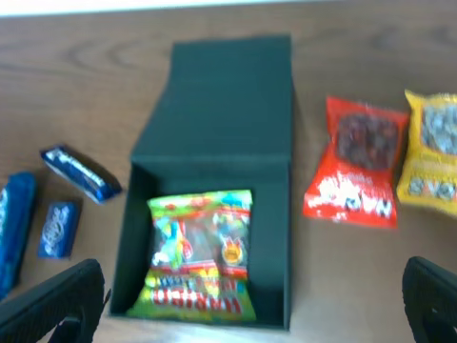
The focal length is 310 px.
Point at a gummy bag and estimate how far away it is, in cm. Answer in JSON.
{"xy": [176, 295], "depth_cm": 35.7}
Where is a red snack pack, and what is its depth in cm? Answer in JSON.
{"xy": [349, 196], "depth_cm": 38.9}
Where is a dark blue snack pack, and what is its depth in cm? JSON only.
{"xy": [81, 171], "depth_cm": 45.1}
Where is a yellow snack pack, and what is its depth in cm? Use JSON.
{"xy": [447, 184], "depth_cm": 37.3}
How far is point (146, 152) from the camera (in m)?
0.384
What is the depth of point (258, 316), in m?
0.376
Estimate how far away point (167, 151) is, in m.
0.381
